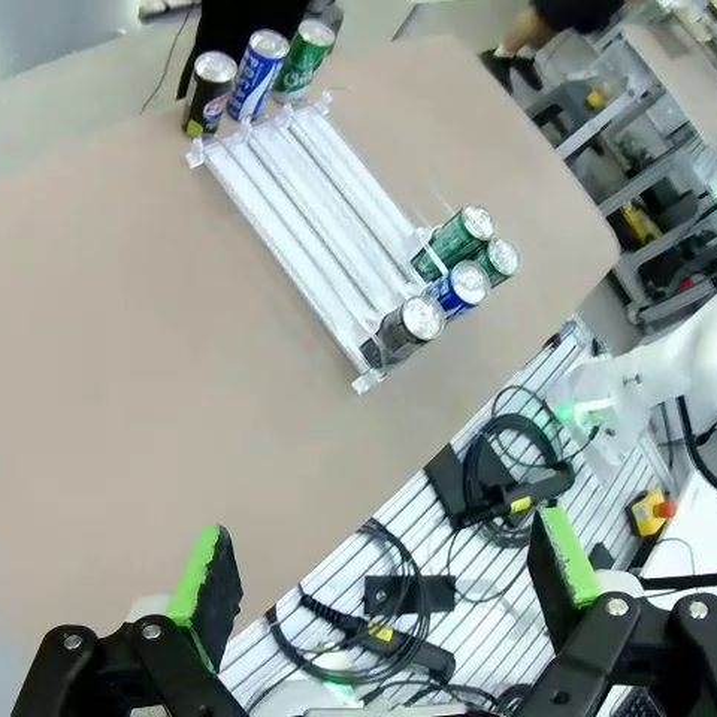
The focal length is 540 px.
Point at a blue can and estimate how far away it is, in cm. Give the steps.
Position in the image: (462, 287)
Endpoints: (440, 305), (484, 271)
Apparent size = √((484 − 440)² + (305 − 271)²) = 56 px
Physical size ≈ 6.5 cm
Depth = focal length × physical size / apparent size = 540 × 6.5 / 56 = 62.7 cm
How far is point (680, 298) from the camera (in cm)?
216.4
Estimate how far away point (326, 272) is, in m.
0.680
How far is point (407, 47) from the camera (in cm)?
90.3
